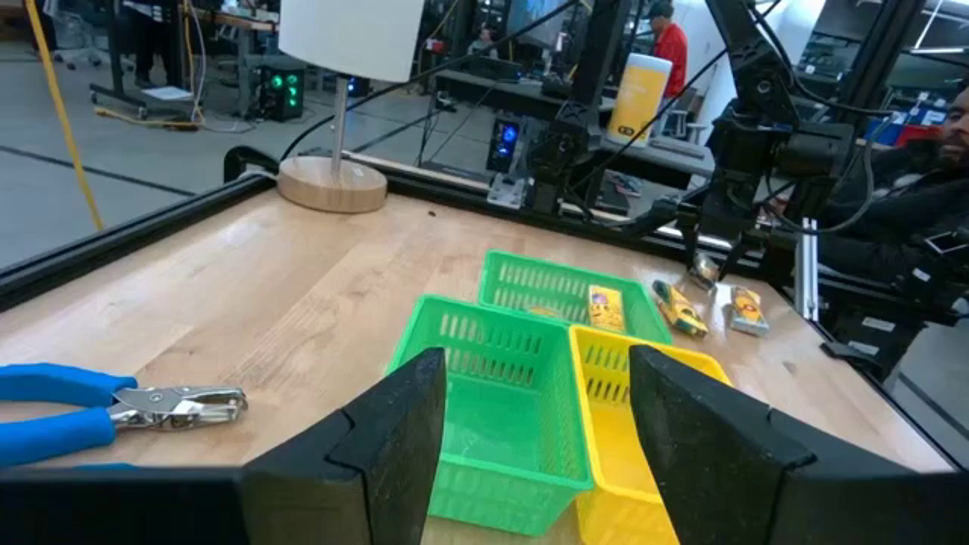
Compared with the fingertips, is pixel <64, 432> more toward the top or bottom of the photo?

Pixel <64, 432> is closer to the bottom edge than the fingertips.

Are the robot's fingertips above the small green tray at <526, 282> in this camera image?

No.

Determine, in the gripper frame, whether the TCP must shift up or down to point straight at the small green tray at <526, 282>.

Move the gripper down.

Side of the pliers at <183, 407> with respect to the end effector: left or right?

Looks like left.

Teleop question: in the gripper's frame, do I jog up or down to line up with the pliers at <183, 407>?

It's down.

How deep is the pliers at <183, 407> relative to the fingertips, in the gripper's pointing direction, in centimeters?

The pliers at <183, 407> is 13.4 cm ahead.

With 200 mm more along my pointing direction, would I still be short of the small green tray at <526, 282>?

yes

